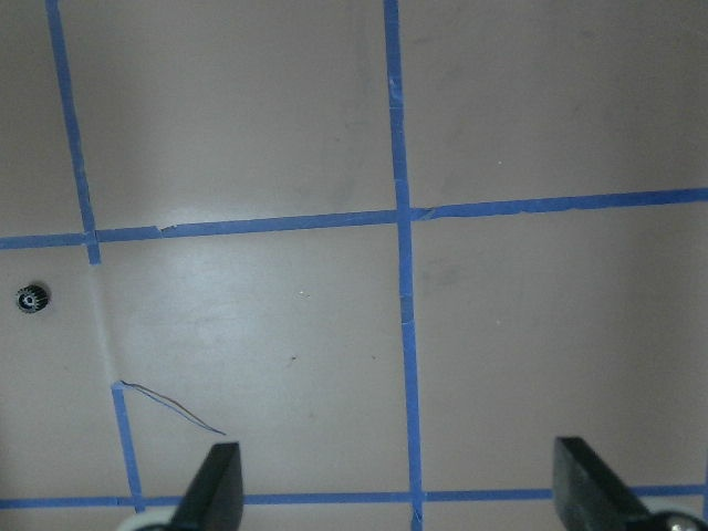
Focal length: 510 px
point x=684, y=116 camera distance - 35.5 cm
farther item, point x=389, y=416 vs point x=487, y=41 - point x=389, y=416
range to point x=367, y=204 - 38.3 cm
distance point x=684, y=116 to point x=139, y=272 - 41.9 cm
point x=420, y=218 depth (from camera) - 38.3 cm
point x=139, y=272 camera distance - 40.7 cm
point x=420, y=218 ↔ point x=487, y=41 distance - 13.1 cm
